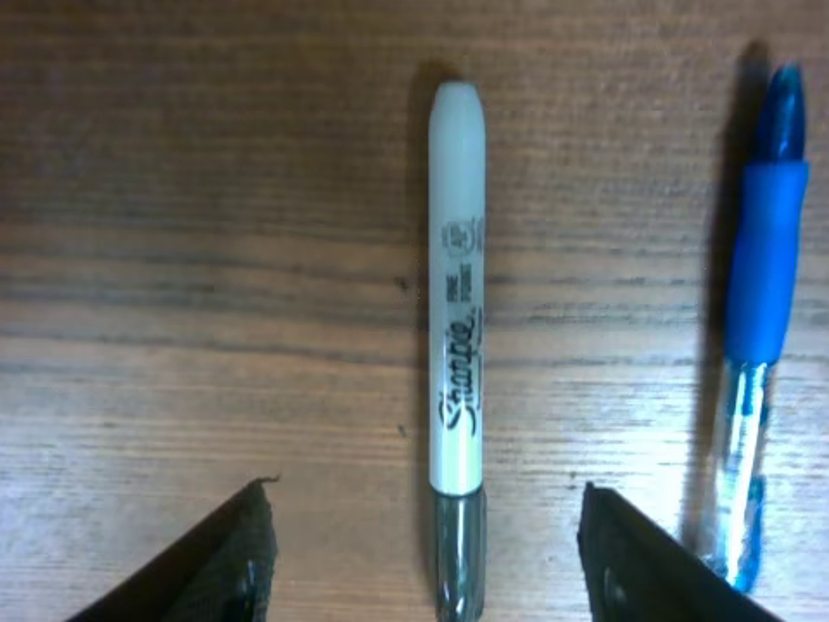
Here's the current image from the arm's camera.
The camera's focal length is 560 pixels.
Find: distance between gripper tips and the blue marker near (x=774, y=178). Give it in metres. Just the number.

0.090

